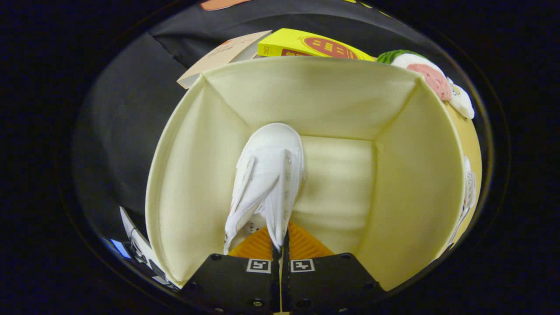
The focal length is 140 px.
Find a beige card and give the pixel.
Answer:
(223, 54)

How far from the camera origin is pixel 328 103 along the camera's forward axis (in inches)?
5.22

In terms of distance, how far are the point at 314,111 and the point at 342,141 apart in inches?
3.36

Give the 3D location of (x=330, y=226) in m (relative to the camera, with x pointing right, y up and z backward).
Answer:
(0.065, -0.108, -0.169)

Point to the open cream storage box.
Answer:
(192, 175)

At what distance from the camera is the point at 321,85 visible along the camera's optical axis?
0.108 metres

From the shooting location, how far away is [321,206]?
0.181 m

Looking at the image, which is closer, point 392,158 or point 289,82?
point 289,82

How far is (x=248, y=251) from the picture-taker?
81 mm

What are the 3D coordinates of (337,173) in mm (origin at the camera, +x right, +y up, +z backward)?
(78, -22, -194)

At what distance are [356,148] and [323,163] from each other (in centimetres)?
6.2

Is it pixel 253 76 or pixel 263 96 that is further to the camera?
pixel 263 96

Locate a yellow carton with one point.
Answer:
(306, 46)

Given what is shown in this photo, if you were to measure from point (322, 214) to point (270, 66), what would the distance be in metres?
0.206

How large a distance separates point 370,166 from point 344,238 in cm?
13.0

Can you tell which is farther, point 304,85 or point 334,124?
point 334,124

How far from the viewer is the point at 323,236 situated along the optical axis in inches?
6.50

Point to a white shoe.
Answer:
[269, 183]

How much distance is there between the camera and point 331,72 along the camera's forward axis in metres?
0.089

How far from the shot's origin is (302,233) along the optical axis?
11.1cm

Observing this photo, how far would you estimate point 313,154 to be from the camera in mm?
207
